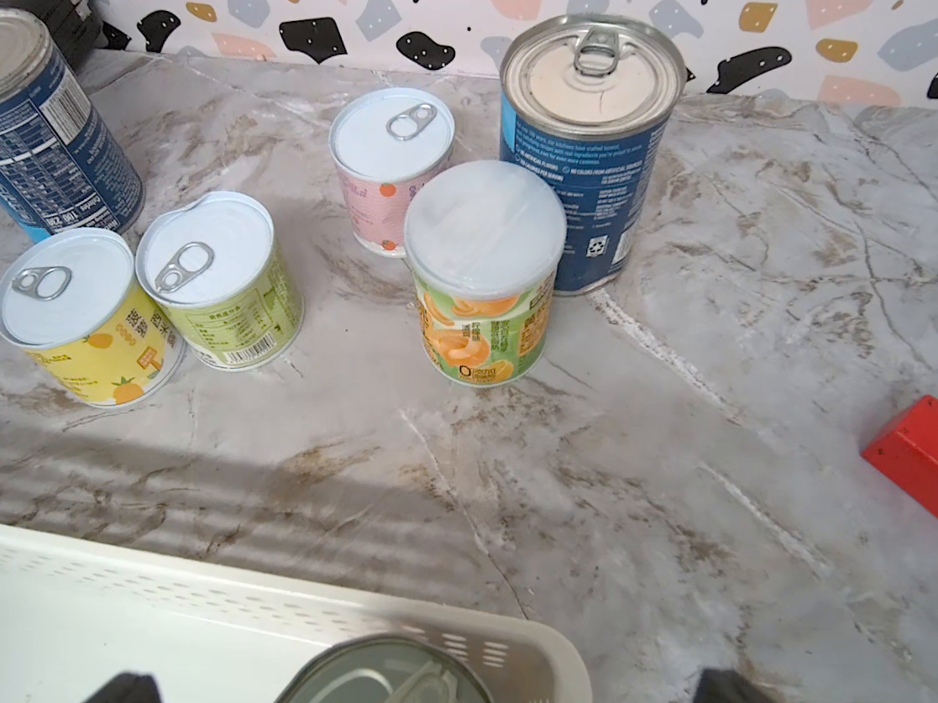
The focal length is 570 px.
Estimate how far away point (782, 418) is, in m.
0.297
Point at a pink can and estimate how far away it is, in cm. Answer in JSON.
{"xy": [394, 127], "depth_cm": 33.9}
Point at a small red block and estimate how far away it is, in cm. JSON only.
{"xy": [937, 456], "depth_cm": 25.3}
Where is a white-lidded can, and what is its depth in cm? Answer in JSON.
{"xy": [209, 264], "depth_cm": 29.9}
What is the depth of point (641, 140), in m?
0.257
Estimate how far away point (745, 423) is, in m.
0.298
